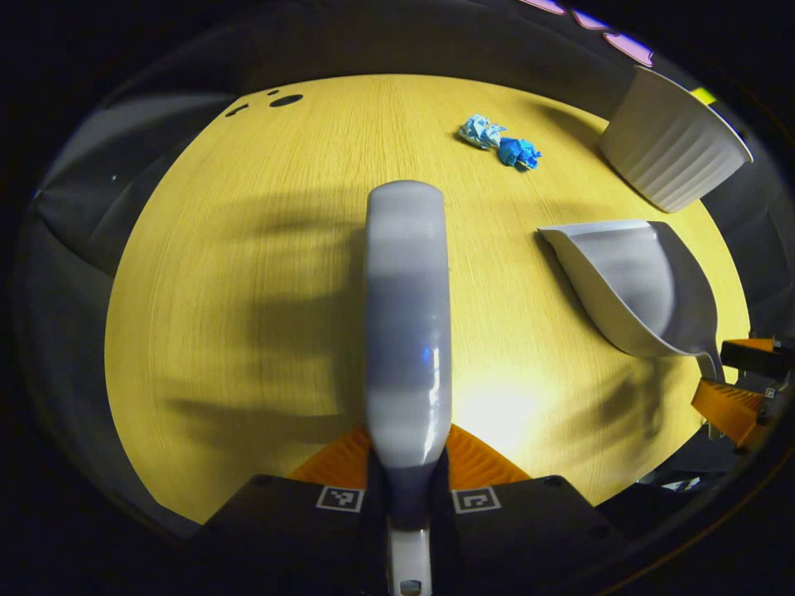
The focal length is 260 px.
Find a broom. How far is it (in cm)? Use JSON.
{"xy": [408, 323], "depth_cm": 11.2}
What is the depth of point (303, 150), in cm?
21.6
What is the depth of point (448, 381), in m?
0.112
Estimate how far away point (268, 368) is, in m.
0.163
